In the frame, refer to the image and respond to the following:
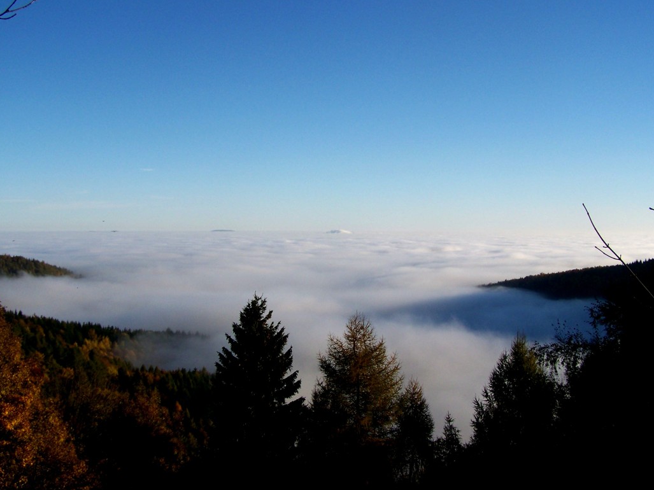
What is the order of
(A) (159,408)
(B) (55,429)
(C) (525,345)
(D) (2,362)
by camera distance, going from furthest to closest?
(A) (159,408) > (C) (525,345) > (B) (55,429) > (D) (2,362)

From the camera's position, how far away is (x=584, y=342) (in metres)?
15.2

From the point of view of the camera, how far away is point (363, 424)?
14.6 m

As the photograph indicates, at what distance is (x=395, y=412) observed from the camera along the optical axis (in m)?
15.7

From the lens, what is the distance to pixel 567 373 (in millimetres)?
18237

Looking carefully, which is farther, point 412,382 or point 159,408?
point 159,408

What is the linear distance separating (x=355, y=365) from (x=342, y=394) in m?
1.41

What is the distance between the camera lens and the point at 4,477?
11001mm

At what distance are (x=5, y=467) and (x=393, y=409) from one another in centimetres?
1370

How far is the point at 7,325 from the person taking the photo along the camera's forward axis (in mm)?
12364

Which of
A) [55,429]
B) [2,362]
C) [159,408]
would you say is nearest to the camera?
[2,362]

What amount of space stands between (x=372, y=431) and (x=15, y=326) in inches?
3100

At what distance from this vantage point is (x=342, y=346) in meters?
16.3

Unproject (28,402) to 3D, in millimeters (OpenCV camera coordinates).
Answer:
(-9693, 5101, 11517)

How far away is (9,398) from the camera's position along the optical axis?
11.0 metres

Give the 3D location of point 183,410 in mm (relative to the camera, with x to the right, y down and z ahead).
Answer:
(-25228, 28813, 62775)

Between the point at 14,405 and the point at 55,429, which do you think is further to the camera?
the point at 55,429

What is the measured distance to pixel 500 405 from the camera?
21.4 meters

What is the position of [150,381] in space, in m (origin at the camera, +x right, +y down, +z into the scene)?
(-35.76, 27.52, 72.33)

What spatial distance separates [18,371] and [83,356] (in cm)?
7257

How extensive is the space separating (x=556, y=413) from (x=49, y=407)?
25.3 meters

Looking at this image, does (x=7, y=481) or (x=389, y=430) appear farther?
(x=389, y=430)

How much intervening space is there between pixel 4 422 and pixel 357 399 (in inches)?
475
